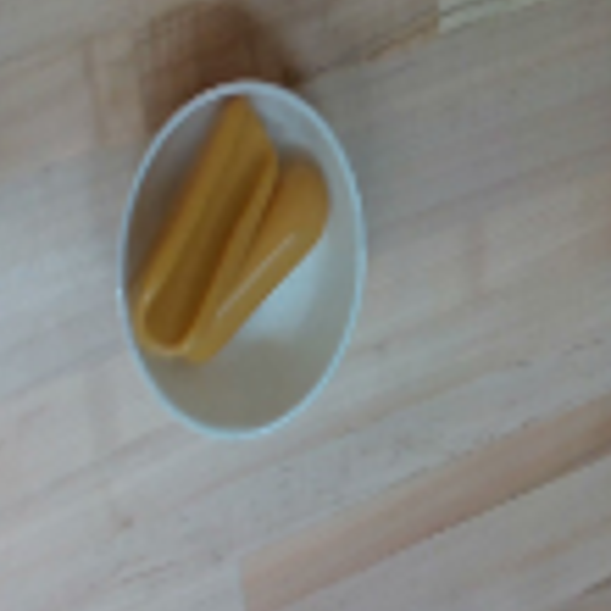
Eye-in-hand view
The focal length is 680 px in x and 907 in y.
Query: Estimate depth: point column 230, row 63. I need it in centimetres.
Result: 32.5 centimeters
Query: If I'm looking through this camera, how far away is point column 441, row 8? I need it in centimetres.
Result: 34.3 centimeters
Query: Distance between point column 230, row 63 and point column 263, row 513 please
I need it in centimetres.
Result: 18.7 centimeters
Query: dist point column 180, row 536 to point column 441, row 8? I need it in centimetres.
Result: 25.0 centimeters
Query: Determine the distance from point column 580, row 480 to point column 552, row 213. I need it in centimetres.
Result: 14.1 centimeters
Query: Seen from the camera, which is farther off, point column 180, row 536 or point column 580, row 480?
Result: point column 580, row 480
